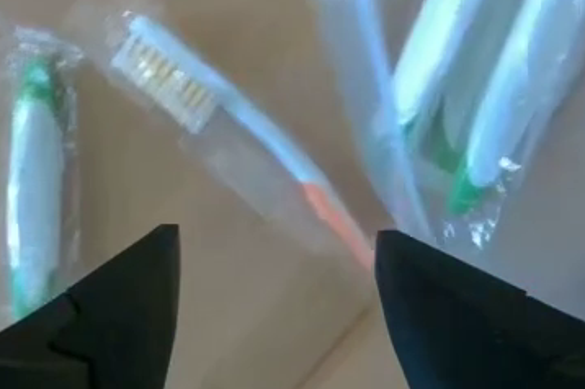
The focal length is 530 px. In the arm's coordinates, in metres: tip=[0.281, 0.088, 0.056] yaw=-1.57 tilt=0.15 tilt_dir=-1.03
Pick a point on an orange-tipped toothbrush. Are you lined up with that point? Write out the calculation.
Orange-tipped toothbrush: at (227, 144)
Spot straight below the gripper: (245, 176)
Error right in the picture ≈ -0.006 m
Error up in the picture ≈ 0.010 m
Picture right, in the arm's axes = (cos(yaw), sin(yaw)) = (cos(-1.57), sin(-1.57)) = (0.001, -1.000)
Picture up, in the arm's axes = (-sin(yaw), cos(yaw)) = (1.000, 0.001)
Move = error right × picture right + error up × picture up = -0.006 × (0.001, -1.000) + 0.010 × (1.000, 0.001) = (0.010, 0.006) m
Target = tip + move = (0.281, 0.088) + (0.010, 0.006) = (0.291, 0.094) m
Length of the move = √(0.010² + 0.006²) = 0.012 m
Lined up (within 0.02 m)? 0.012 < 0.02, so yes
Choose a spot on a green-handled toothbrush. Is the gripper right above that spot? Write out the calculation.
Green-handled toothbrush: at (36, 185)
Spot straight below the gripper: (245, 176)
Error right in the picture ≈ -0.059 m
Error up in the picture ≈ 0.001 m
Picture right, in the arm's axes = (cos(yaw), sin(yaw)) = (cos(-1.57), sin(-1.57)) = (0.001, -1.000)
Picture up, in the arm's axes = (-sin(yaw), cos(yaw)) = (1.000, 0.001)
Move = error right × picture right + error up × picture up = -0.059 × (0.001, -1.000) + 0.001 × (1.000, 0.001) = (0.001, 0.059) m
Target = tip + move = (0.281, 0.088) + (0.001, 0.059) = (0.282, 0.147) m
Length of the move = √(0.001² + 0.059²) = 0.059 m
Lined up (within 0.02 m)? 0.059 ≥ 0.02, so no
